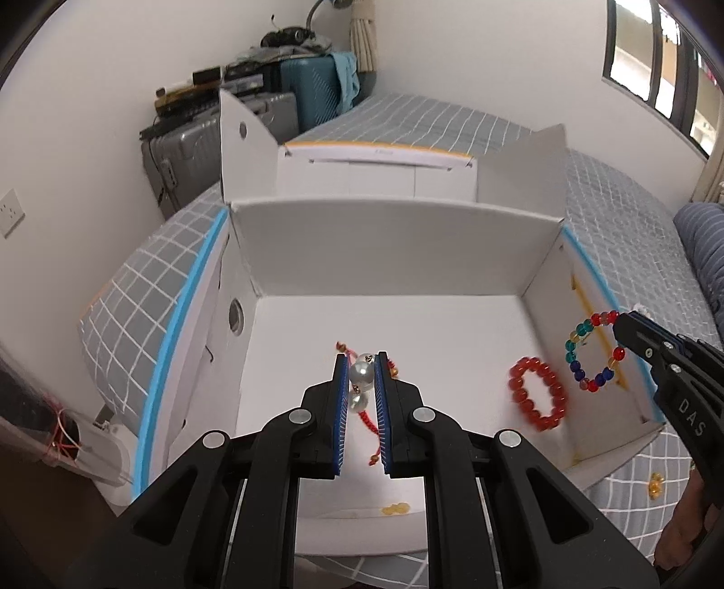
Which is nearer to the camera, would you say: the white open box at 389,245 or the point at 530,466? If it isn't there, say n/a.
The point at 530,466.
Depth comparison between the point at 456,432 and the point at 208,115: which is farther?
The point at 208,115.
